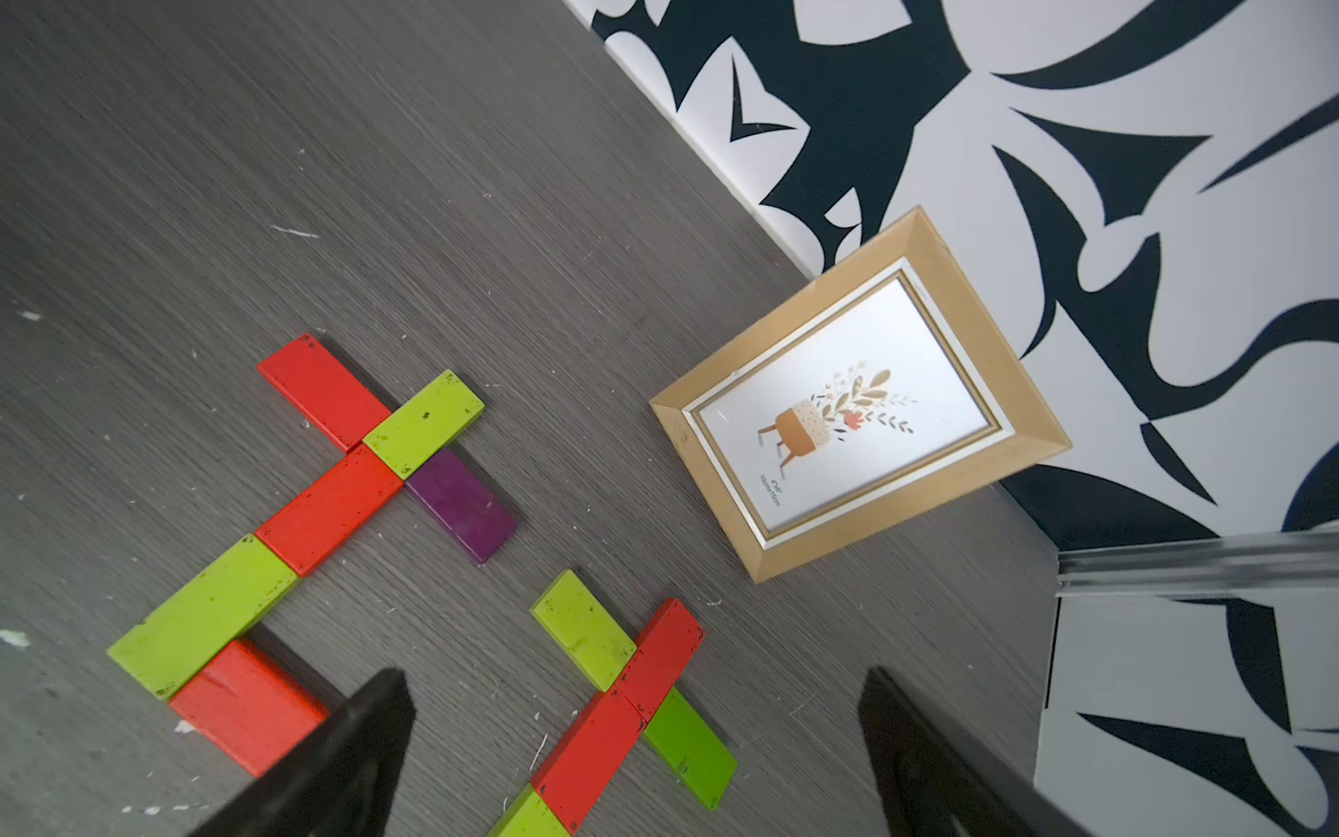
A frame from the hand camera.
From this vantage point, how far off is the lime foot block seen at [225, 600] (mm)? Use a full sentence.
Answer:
Measured from the camera, the lime foot block seen at [225, 600] is 207 millimetres away.
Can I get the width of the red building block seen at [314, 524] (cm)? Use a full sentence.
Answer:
The true width of the red building block seen at [314, 524] is 2.9 centimetres.
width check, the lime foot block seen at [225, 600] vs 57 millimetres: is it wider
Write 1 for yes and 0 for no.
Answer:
0
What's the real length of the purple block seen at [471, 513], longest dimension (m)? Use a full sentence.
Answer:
The estimated length of the purple block seen at [471, 513] is 0.059 metres.
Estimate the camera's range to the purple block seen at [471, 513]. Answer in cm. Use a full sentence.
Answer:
The distance between the lens and the purple block seen at [471, 513] is 25.8 centimetres.
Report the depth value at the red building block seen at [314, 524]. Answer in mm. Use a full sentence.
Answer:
The camera sees the red building block seen at [314, 524] at a depth of 227 millimetres.
